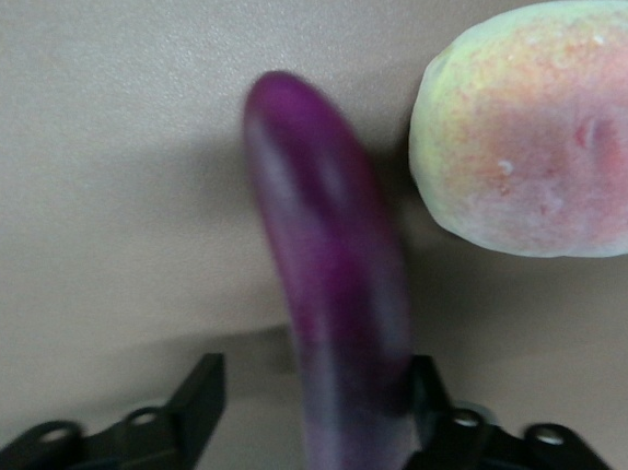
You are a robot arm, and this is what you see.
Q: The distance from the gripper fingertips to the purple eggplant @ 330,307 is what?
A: 5.7 cm
